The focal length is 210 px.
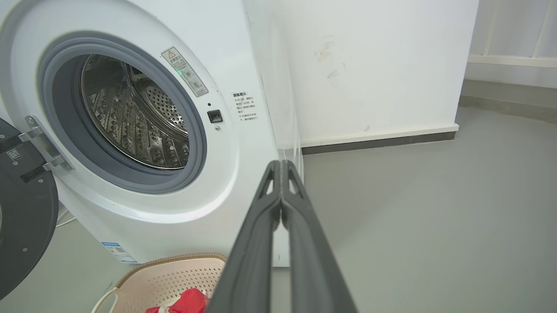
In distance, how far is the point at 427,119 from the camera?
91.8 centimetres

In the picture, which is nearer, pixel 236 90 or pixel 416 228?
pixel 236 90

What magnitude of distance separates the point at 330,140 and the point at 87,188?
899 mm

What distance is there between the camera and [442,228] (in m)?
0.616

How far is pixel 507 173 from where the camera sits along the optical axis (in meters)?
0.723

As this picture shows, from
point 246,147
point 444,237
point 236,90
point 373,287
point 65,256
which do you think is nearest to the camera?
point 236,90

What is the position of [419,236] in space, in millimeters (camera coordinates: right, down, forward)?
(418, 242, 613)

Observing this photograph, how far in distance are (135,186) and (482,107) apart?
157.6cm

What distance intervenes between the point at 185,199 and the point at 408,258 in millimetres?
603

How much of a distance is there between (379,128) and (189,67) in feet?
2.862

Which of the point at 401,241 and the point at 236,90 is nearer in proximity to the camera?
the point at 236,90

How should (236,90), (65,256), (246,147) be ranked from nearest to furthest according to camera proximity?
1. (236,90)
2. (246,147)
3. (65,256)

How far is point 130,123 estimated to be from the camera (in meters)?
0.734

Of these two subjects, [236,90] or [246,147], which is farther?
[246,147]

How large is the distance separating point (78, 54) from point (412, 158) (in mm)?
1078

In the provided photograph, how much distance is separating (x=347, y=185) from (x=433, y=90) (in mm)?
527

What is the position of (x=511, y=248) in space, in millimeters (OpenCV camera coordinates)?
(616, 250, 521)

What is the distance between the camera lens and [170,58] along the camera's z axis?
1.074 feet

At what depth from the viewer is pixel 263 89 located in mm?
321

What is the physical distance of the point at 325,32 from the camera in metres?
0.795

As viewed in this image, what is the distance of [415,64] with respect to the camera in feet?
2.667

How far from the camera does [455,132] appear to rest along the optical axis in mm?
976

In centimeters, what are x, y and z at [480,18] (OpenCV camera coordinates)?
(101.5, -67.4, 100.0)
